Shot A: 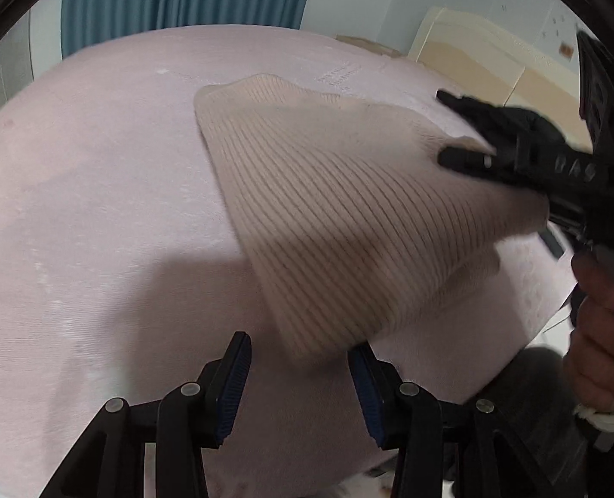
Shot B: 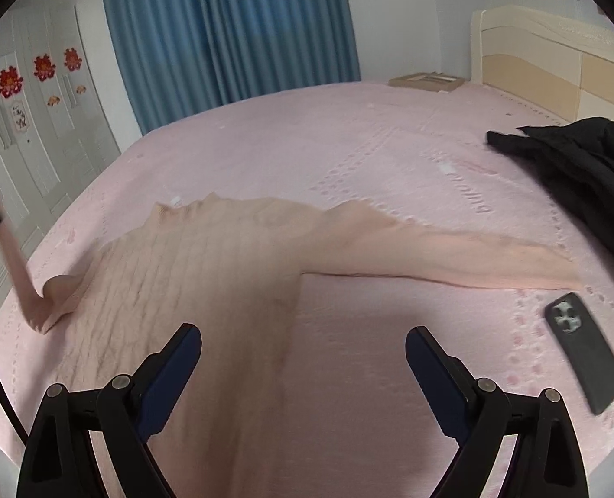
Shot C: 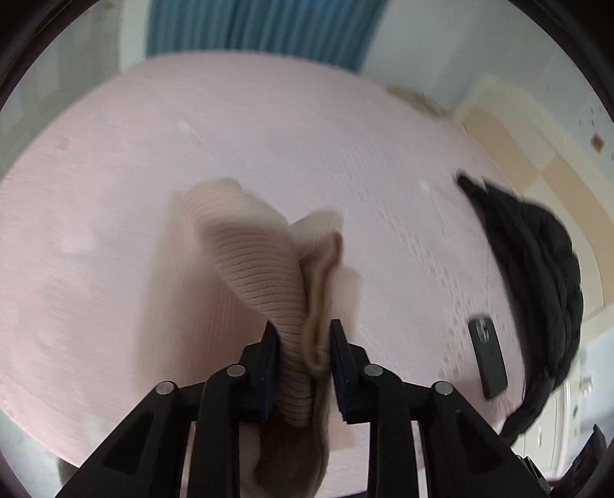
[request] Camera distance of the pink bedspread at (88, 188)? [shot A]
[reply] It's roughly 17 centimetres from the lens.
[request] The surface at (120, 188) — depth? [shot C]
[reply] 27 centimetres from the camera.
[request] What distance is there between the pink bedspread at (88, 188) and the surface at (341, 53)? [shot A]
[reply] Around 91 centimetres.
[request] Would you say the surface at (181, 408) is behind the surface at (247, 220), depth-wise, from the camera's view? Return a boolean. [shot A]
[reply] false
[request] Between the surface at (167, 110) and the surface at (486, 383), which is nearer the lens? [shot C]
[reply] I'd say the surface at (486, 383).
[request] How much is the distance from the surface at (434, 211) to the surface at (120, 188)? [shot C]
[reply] Best guess: 57 centimetres.
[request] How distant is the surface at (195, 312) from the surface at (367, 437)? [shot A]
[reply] Somewhere around 12 centimetres.
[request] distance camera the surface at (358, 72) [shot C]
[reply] I'd estimate 141 centimetres.
